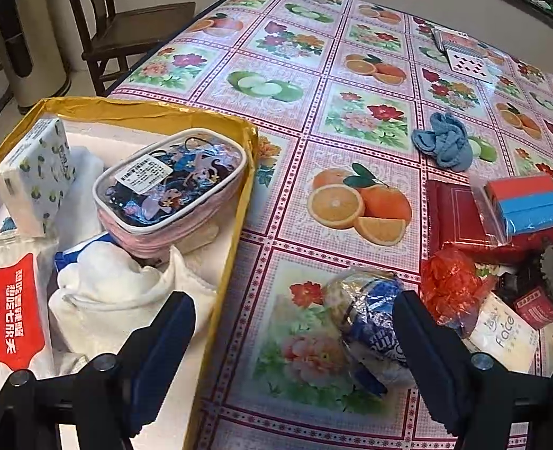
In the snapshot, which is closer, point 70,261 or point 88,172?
point 70,261

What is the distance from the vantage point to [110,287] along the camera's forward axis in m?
0.153

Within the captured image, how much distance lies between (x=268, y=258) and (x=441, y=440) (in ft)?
0.593

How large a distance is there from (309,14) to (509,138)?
1.242ft

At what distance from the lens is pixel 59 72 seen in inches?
57.85

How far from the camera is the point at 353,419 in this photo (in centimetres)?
17.3

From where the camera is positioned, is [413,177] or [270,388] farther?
[413,177]

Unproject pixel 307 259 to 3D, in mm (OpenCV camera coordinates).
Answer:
(23, 25, 236)

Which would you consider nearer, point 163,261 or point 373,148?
point 163,261

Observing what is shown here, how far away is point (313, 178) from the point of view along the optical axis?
27.9 centimetres

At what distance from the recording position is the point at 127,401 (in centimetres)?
6.5

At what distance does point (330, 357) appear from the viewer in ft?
0.645

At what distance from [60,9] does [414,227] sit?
2.131 m

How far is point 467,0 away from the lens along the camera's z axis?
0.918 m

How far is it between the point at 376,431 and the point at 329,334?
73mm

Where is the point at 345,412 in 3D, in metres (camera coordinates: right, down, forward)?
(0.041, 0.117, 0.176)

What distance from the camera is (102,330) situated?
14.7 centimetres

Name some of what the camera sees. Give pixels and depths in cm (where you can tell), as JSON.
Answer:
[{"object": "wooden chair", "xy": [118, 26], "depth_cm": 103.6}, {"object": "red-labelled wipes pack", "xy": [15, 317]}, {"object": "yellow-rimmed box", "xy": [235, 232], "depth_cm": 18.8}, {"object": "patterned tissue pack", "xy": [36, 174], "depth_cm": 16.5}, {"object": "crumpled blue-and-white bag", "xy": [367, 323], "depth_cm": 18.4}, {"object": "white cloth", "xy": [118, 291], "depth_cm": 15.2}]
